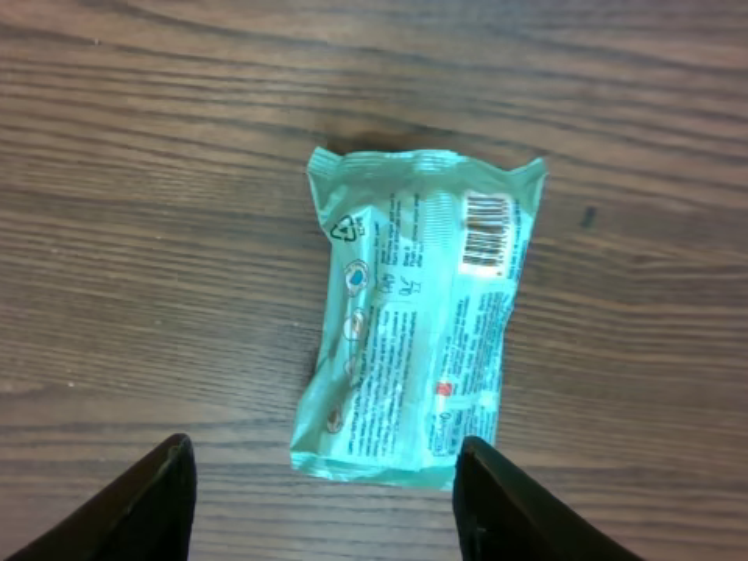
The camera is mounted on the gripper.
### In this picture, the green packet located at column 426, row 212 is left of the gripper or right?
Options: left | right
right

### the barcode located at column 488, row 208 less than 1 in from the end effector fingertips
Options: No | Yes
No

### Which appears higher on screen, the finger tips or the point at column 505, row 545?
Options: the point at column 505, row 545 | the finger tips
the finger tips

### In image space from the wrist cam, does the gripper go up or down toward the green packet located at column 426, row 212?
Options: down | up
up

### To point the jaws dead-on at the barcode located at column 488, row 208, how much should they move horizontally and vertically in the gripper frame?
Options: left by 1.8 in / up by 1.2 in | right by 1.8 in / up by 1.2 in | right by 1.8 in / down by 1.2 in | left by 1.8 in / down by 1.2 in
right by 1.8 in / up by 1.2 in

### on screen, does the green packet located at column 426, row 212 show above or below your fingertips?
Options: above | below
above

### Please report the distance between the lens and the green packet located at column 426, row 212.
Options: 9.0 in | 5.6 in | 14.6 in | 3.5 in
5.6 in

